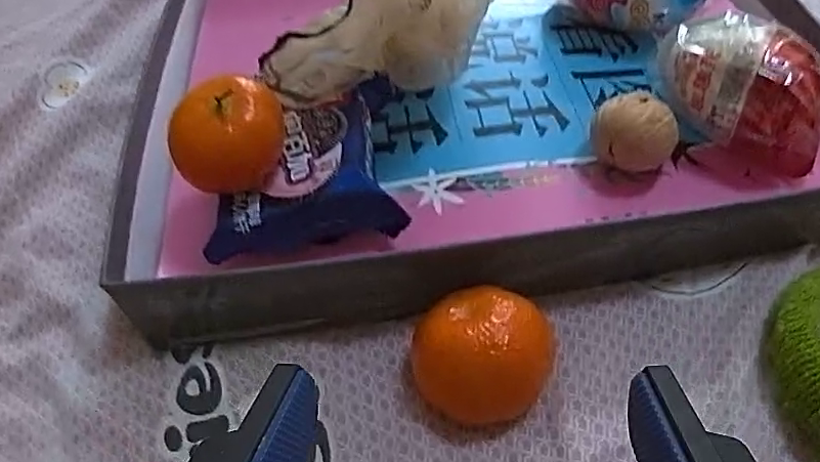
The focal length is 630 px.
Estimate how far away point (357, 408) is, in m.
0.179
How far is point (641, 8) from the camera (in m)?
0.270
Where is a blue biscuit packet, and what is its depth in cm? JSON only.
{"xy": [305, 196], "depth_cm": 19.6}
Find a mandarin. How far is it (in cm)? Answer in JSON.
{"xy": [228, 132], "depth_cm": 17.9}
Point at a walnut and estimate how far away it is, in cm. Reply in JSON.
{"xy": [634, 129], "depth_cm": 22.0}
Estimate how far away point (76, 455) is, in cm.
15.9
